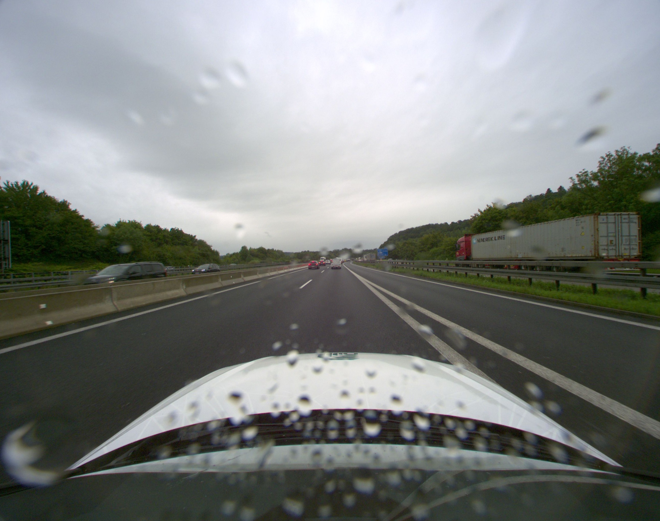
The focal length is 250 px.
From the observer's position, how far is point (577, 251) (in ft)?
49.4

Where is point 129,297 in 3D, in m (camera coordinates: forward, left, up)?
(8.37, 6.96, -1.28)

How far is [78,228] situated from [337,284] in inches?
2094

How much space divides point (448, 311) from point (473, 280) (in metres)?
8.45

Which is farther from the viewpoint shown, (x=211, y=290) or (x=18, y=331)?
(x=211, y=290)

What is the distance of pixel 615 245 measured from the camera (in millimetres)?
13081

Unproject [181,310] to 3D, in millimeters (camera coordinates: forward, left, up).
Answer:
(8104, 5027, -1661)

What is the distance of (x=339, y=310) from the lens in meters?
7.48

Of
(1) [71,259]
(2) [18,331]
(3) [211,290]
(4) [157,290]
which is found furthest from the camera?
(1) [71,259]

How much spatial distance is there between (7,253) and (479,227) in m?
63.6

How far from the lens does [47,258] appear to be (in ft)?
130

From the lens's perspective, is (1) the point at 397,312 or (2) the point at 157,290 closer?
(1) the point at 397,312

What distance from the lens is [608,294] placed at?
7978 millimetres

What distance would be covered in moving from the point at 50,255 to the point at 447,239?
254 ft

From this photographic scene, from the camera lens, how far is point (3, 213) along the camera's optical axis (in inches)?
1367

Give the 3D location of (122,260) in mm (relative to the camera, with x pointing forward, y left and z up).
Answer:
(50945, 43680, -313)

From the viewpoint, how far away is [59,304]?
630cm

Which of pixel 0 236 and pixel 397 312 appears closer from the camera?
pixel 397 312

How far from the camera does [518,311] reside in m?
7.03

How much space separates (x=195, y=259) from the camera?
75.3m

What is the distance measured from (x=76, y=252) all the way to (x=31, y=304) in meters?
57.7

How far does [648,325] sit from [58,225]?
62245 mm

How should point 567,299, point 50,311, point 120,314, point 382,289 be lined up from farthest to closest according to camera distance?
1. point 382,289
2. point 567,299
3. point 120,314
4. point 50,311
